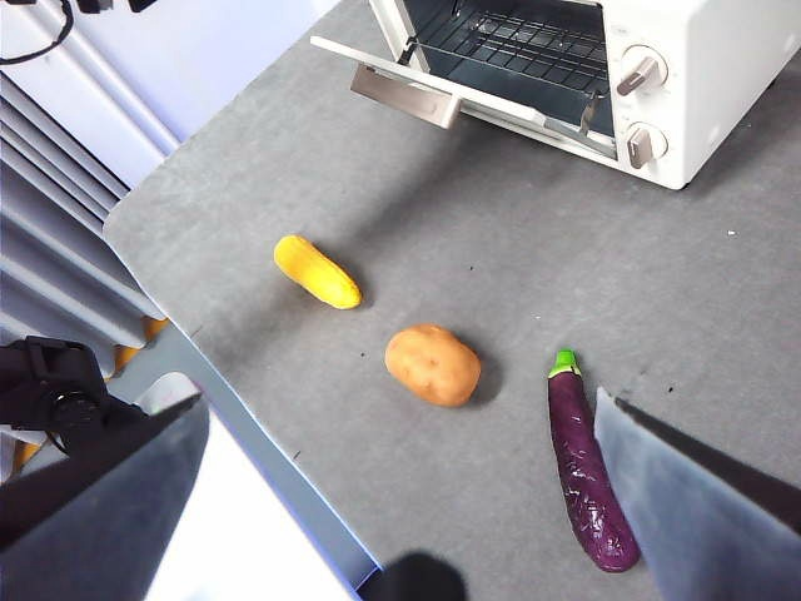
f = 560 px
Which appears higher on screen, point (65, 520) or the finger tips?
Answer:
The finger tips
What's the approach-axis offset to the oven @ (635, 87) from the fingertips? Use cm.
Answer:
33.0cm
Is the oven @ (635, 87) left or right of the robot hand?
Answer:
Right
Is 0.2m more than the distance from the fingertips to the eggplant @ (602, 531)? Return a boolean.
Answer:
True
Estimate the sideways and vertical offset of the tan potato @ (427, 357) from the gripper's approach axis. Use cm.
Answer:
Right by 1.5cm / down by 14.4cm
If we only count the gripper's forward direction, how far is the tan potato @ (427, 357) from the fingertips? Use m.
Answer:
0.306m
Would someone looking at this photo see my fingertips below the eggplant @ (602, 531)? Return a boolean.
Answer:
False
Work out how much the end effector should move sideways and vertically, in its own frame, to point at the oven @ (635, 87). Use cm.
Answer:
Right by 16.6cm / up by 6.7cm
